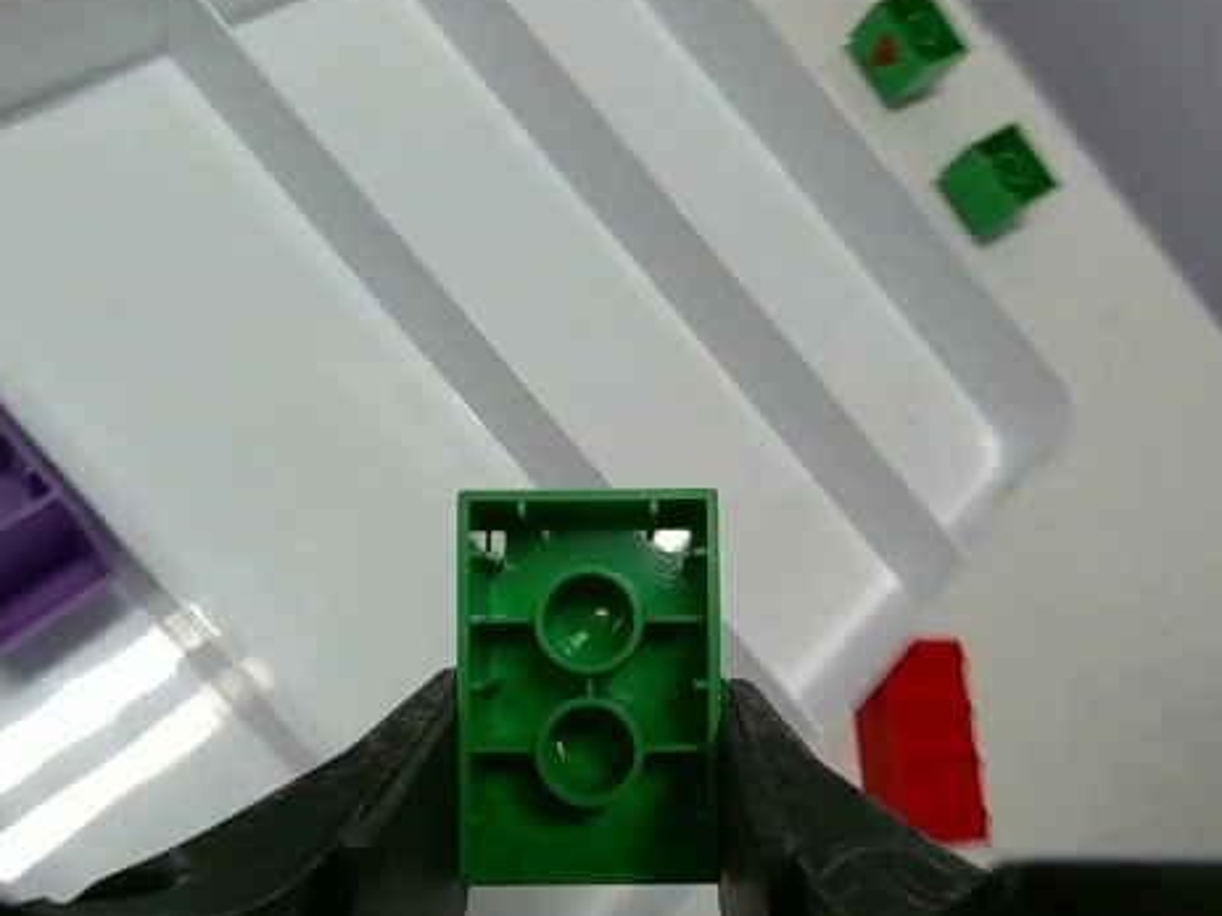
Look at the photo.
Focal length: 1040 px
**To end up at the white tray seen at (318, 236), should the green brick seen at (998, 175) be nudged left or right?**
left

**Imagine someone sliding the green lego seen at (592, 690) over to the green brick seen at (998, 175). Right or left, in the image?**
right

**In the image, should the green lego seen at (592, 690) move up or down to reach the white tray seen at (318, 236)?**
up

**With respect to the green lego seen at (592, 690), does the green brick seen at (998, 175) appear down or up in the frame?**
up

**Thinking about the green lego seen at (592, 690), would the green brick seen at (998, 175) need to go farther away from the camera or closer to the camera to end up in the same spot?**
closer

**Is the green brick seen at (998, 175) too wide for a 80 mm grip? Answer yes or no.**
no

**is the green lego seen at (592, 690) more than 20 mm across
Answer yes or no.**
yes

